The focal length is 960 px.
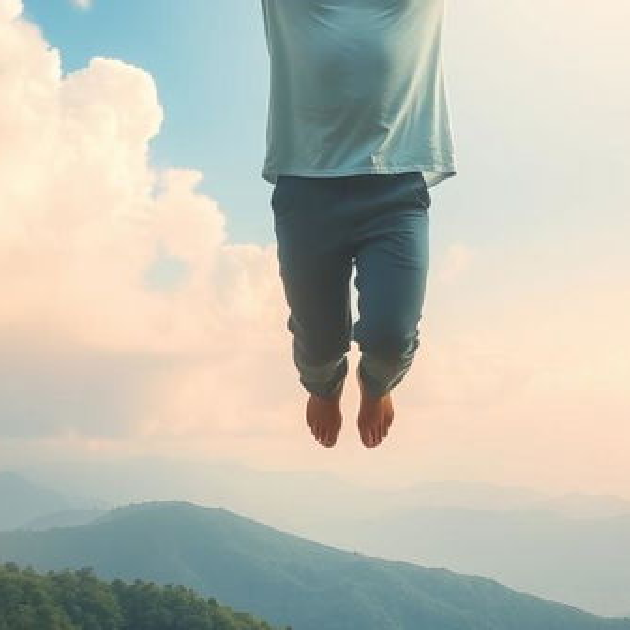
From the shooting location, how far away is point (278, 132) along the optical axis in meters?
4.46

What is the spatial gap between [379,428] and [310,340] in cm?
86

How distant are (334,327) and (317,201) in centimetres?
75

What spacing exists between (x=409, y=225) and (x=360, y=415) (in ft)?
5.00

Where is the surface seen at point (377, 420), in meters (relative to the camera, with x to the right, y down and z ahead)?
(0.36, 0.60, 5.52)

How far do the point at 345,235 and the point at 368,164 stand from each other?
14.7 inches

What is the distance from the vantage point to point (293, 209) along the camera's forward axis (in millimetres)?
4481

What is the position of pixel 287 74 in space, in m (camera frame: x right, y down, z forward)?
(-0.12, -1.13, 4.43)

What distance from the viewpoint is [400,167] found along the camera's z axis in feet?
14.2

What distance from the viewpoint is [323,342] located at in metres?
5.00

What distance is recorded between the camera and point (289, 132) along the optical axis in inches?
174

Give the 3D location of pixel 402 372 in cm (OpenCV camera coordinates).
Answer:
(47, 30, 511)

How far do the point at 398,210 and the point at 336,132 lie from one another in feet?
1.52

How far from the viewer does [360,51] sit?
14.0ft

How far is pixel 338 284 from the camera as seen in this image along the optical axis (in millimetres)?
4702

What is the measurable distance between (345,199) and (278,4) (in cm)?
101

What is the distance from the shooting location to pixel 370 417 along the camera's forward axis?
552 centimetres

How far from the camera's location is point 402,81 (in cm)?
431
